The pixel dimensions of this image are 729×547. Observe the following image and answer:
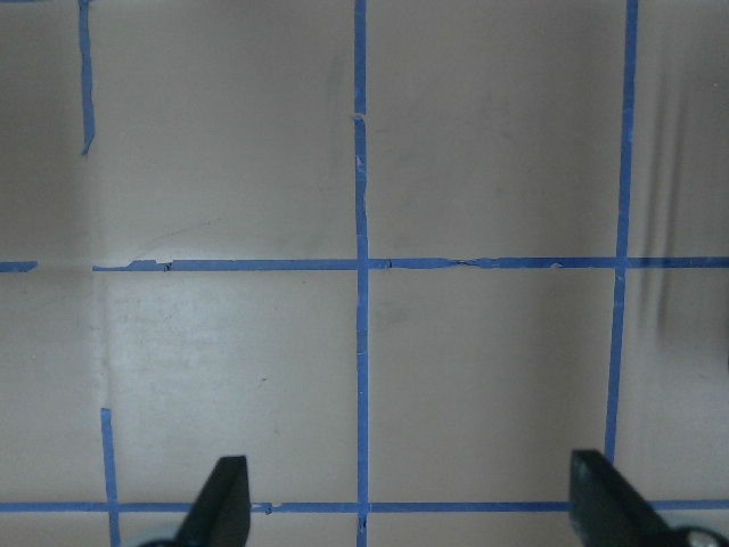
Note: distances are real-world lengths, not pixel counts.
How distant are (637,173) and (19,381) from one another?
607mm

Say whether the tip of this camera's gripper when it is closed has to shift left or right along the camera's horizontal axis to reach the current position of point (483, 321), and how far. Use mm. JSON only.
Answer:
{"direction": "right", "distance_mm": 97}

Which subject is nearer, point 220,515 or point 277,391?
point 220,515

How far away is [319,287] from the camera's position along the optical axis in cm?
49.2

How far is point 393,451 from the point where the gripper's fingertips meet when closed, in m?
0.370

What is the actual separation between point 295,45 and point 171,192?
0.563ft

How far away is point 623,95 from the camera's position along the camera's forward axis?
0.468 metres

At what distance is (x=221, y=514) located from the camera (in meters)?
0.120

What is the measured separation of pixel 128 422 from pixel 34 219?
0.684ft

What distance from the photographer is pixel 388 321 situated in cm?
49.5

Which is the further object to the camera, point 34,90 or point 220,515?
point 34,90

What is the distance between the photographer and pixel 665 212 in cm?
48.1

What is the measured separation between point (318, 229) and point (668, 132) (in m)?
0.325

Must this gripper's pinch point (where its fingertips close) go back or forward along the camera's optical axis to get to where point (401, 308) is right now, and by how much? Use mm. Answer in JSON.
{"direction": "forward", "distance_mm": 333}

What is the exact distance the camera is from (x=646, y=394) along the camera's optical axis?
50.3 centimetres

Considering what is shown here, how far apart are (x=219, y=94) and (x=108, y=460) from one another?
14.36 inches

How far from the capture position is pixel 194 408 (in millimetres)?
507

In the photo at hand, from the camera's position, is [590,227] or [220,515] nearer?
[220,515]

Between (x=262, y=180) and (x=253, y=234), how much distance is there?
0.162ft

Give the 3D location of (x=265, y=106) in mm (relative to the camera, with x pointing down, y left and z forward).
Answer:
(-149, 90, 471)

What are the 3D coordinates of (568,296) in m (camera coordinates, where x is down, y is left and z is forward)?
(0.022, -0.187, 0.491)

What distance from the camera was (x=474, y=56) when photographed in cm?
46.5

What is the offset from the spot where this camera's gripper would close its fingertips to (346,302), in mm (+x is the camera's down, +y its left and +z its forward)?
(-31, 30, 333)

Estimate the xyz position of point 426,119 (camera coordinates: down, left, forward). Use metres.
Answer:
(-0.138, -0.053, 0.472)

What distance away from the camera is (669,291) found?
49.0 cm
